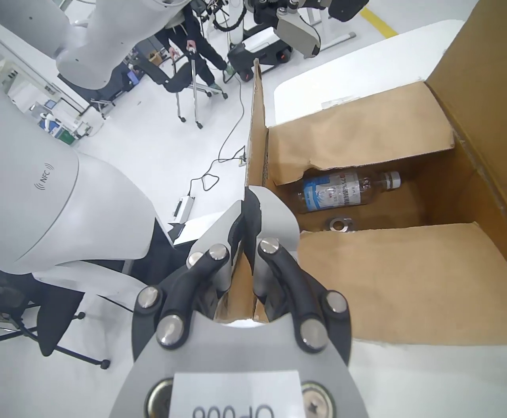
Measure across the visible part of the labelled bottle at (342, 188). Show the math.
True span ~ 17.7 cm
Endpoints: (294, 196), (400, 180)
Apparent span = sqrt((400 - 294)**2 + (196 - 180)**2) = 107 px
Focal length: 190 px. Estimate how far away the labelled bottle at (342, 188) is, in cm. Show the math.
Distance = focal length * true span / apparent span = 190 * 17.7 / 107 = 31.4 cm
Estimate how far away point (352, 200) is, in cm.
33.2
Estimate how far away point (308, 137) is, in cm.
28.7
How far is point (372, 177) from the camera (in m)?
0.315
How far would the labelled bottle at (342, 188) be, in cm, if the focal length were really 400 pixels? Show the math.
Distance = focal length * true span / apparent span = 400 * 17.7 / 107 = 66.2 cm
